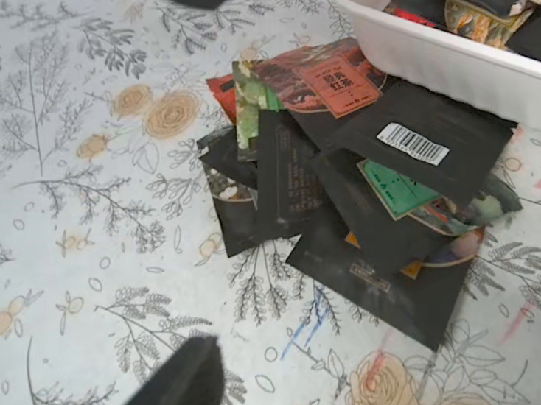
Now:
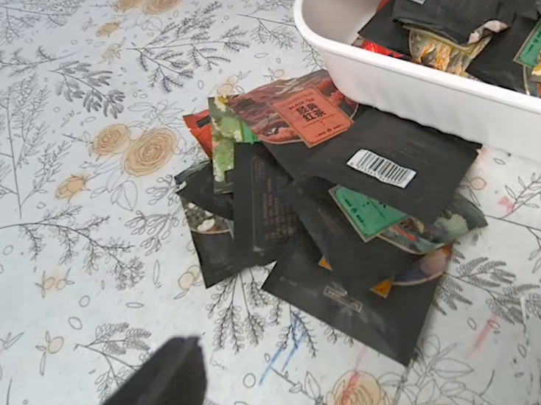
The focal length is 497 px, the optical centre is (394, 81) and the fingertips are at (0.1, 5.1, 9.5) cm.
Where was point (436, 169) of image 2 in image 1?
[470, 147]
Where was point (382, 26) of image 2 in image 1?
out of view
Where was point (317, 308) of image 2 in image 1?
[342, 285]
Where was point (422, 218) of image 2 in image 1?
[455, 198]
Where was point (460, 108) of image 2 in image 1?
[496, 84]
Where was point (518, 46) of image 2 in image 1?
out of view
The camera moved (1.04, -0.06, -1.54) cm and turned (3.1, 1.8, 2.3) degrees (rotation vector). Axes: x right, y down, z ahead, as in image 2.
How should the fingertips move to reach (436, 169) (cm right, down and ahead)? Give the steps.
Same point in image 1: (470, 147)
Lens distortion: small
With the camera's turn undone = (470, 147) rotated by (-3.1, -1.8, -2.3) degrees = (458, 171)
Shift in x = 458 - 436 = 22 px
Pixels from centre = 458 - 394 = 64 px
Depth = (focal length * move right - pixels from centre * move ahead) / shift = (497 * 1.04 - 64 * (-1.54)) / 22 = (516.88 - (-98.56)) / 22 = 615.44 / 22 = 28.0 cm
Right of the camera: about 2.4 cm
Down from the camera: about 4.6 cm
Offset = (right, down, depth) - fingertips = (2.4, 4.6, 28.0) - (0.1, 5.1, 9.5) = (2.3, -0.5, 18.5) cm
If I closed now, would that point be between the fingertips? no
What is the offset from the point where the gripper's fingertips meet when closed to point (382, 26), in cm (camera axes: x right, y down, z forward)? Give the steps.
Same point in image 1: out of view, so can't triangulate
Estimated depth: about 32.4 cm
Right of the camera: about -0.7 cm
Down from the camera: about -3.3 cm
Offset = (right, down, depth) - fingertips = (-0.7, -3.3, 32.4) - (0.1, 5.1, 9.5) = (-0.8, -8.4, 22.9) cm
If I closed now, would that point be between the fingertips? no
